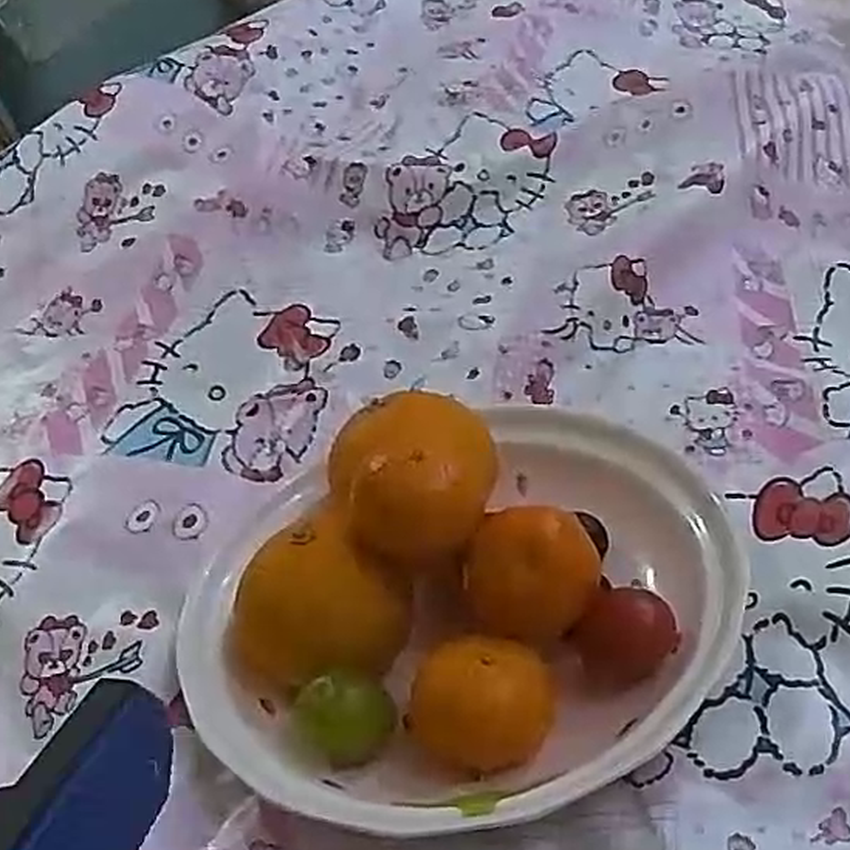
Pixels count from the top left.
1. I'm curious, is the green fruit seen at column 347, row 717 narrower than 0.02 m? Return JSON.
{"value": false}
2. In the picture, is the plate seen at column 674, row 544 further left or further right than the green fruit seen at column 347, row 717? Return JSON.
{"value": "right"}
3. In this photo, which way must the plate seen at column 674, row 544 travel vertically to reach the green fruit seen at column 347, row 717: up or down? Return JSON.
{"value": "down"}
